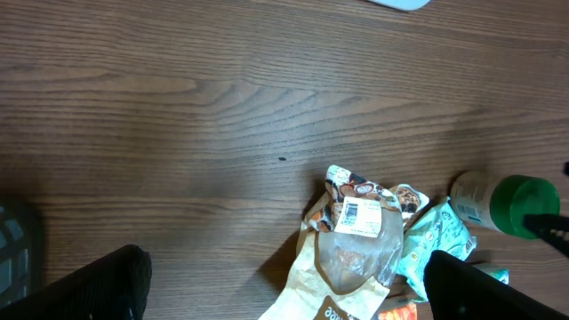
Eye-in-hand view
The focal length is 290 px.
Prompt: Does the bottle appear on the right-hand side relative to the gripper?
A. No
B. Yes
Response: B. Yes

Prompt: Forward distance along the gripper's pointing direction, fingertips to the bottle?
A. 2.4 inches
B. 7.2 inches
C. 5.0 inches
D. 3.5 inches
Response: B. 7.2 inches

